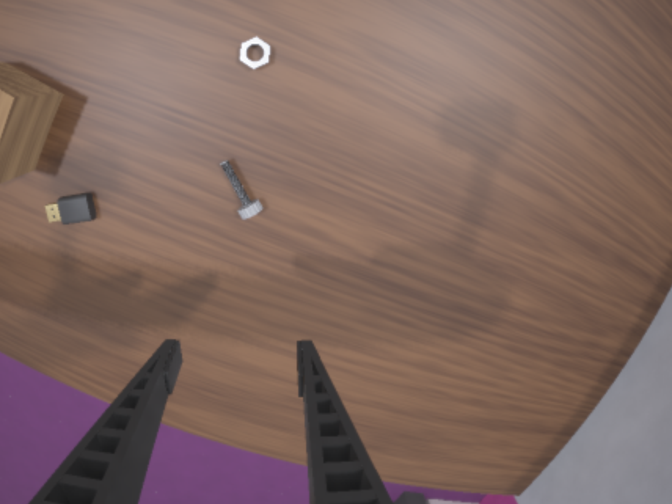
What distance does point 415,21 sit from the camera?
231mm

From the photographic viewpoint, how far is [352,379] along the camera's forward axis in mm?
317

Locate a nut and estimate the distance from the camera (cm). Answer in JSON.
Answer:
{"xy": [255, 43], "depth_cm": 21.8}

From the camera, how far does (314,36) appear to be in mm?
228

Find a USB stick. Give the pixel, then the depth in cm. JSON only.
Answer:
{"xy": [73, 209], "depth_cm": 23.8}

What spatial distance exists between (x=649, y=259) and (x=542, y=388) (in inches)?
5.91

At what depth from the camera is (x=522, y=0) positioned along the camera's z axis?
23.0 centimetres

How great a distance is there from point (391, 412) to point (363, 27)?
0.935ft

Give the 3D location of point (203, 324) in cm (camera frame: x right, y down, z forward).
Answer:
(-9.2, 5.2, 28.8)

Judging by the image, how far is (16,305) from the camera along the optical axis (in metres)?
0.268

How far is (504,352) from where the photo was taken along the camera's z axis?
32.6cm

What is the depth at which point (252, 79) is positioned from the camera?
233 millimetres

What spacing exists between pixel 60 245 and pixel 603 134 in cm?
40.2

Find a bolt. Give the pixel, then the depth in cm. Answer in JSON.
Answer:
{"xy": [242, 193], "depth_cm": 24.8}

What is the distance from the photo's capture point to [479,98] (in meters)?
0.252

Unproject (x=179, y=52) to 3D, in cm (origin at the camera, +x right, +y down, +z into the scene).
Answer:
(-9.1, -11.8, 22.2)

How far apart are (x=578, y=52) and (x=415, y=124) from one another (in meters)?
0.137
